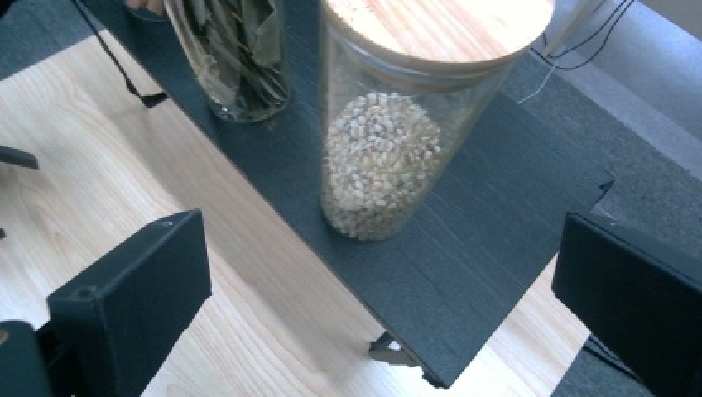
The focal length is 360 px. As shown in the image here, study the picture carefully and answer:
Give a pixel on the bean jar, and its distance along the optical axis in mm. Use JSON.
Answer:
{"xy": [378, 156], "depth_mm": 143}

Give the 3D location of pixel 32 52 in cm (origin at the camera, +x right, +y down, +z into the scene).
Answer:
(-112.9, -52.6, 127.1)

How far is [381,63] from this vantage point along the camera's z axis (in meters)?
0.104

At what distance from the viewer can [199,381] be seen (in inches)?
15.40

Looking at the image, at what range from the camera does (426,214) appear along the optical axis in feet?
0.813

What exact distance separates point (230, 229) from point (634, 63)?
1859 mm

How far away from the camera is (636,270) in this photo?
0.069m

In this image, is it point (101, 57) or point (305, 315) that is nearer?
point (305, 315)

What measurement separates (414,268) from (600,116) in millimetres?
1554

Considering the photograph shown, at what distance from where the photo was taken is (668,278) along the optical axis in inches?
2.49

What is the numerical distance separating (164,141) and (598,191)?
0.508 m

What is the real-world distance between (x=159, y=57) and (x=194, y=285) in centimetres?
27.0

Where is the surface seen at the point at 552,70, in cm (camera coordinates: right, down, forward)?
(84.4, -54.0, 148.9)

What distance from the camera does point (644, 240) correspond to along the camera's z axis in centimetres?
7.3

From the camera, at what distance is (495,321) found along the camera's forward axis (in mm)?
223

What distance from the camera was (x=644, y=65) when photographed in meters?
1.538

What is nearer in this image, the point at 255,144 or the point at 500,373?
the point at 255,144

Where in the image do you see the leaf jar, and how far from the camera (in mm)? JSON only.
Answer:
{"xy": [235, 53], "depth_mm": 209}

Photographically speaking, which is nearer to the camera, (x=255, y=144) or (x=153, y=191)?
(x=255, y=144)
